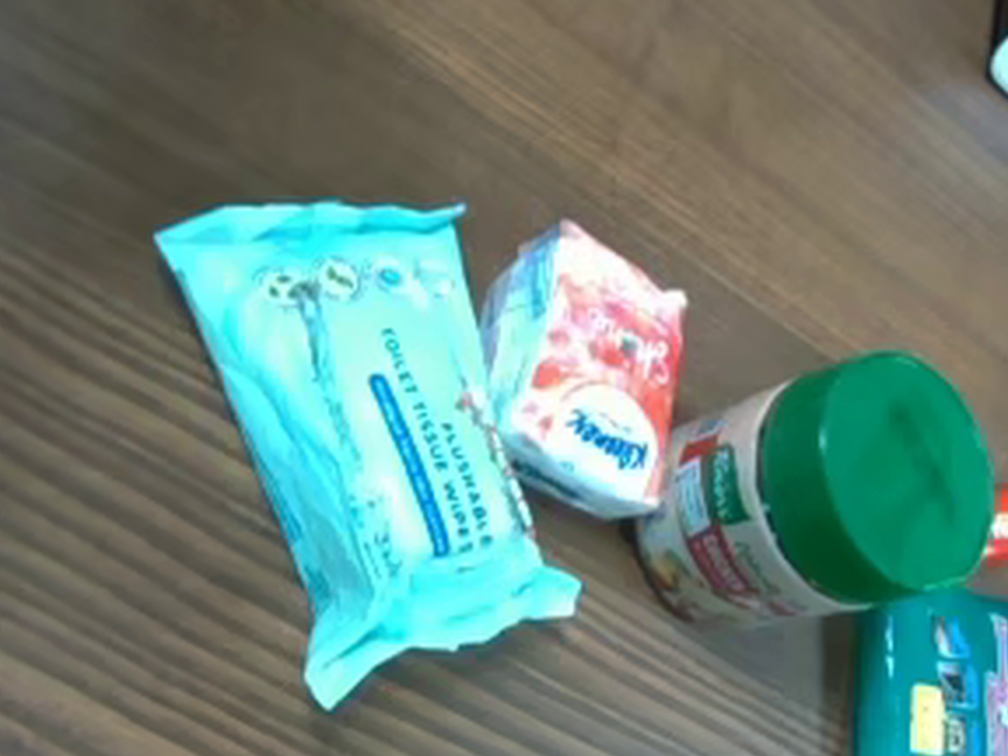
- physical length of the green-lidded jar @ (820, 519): 10 centimetres.
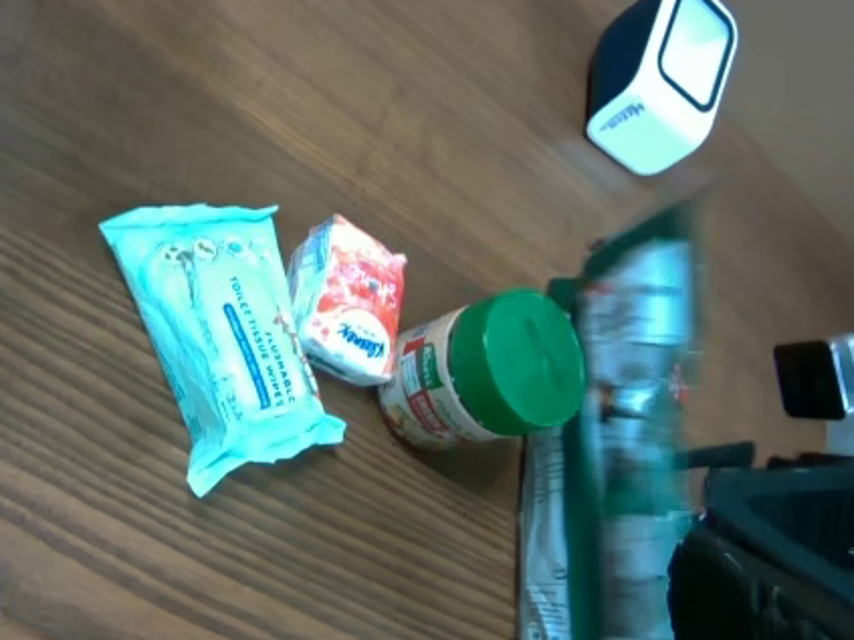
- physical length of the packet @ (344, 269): 8 centimetres.
